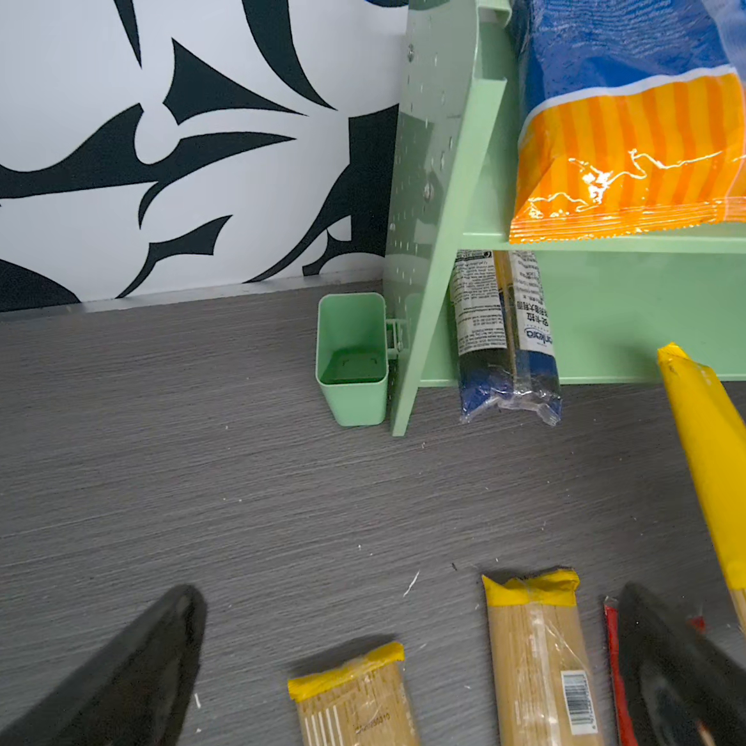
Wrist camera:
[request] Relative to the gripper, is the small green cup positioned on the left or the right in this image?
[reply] Left.
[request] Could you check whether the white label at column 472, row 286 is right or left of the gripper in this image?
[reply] Right.
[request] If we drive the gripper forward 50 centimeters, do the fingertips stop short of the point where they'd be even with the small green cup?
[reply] No.
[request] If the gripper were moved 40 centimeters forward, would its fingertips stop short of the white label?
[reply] No.
